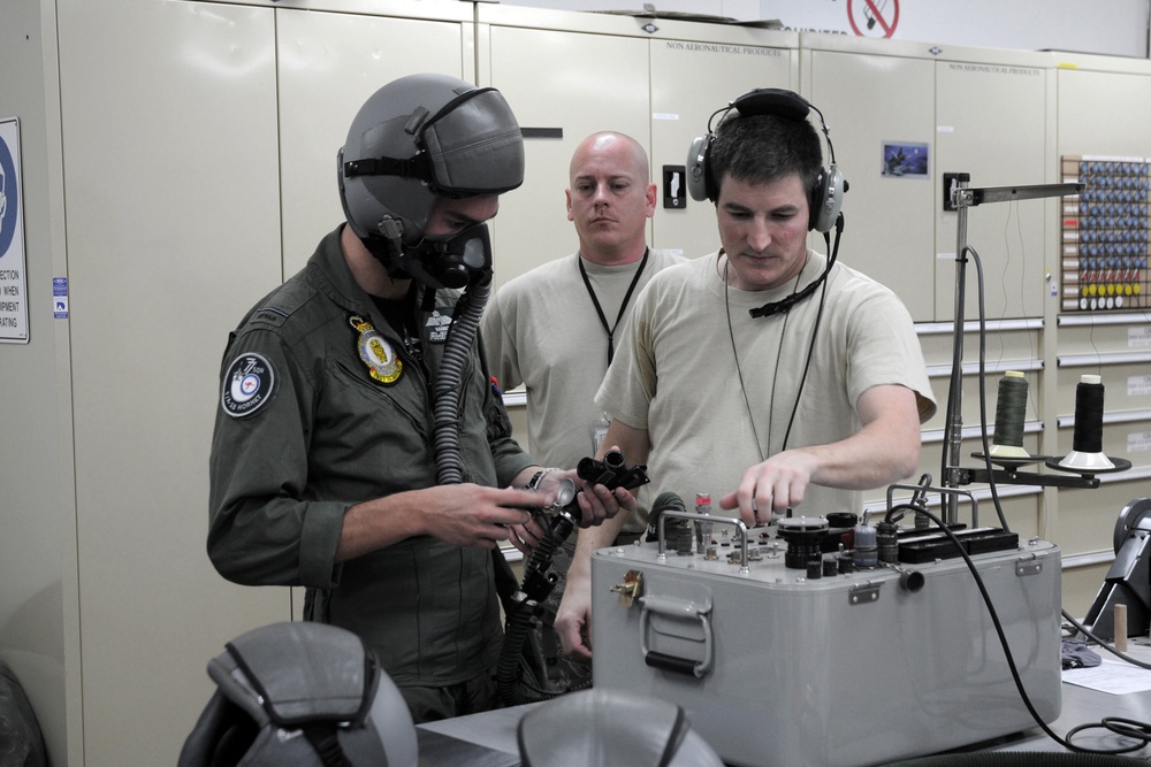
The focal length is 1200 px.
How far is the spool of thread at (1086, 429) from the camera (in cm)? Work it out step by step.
Edges: (1086, 374), (1086, 471)
Real span ~ 18.7 cm
Apparent span = 471 - 374 = 97 px
Depth = focal length * real span / apparent span = 1200 * 18.7 / 97 = 231.3 cm
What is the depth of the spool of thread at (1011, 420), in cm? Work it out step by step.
Edges: (1009, 370), (1009, 459)
Real span ~ 17.2 cm
Apparent span = 459 - 370 = 89 px
Depth = focal length * real span / apparent span = 1200 * 17.2 / 89 = 231.9 cm
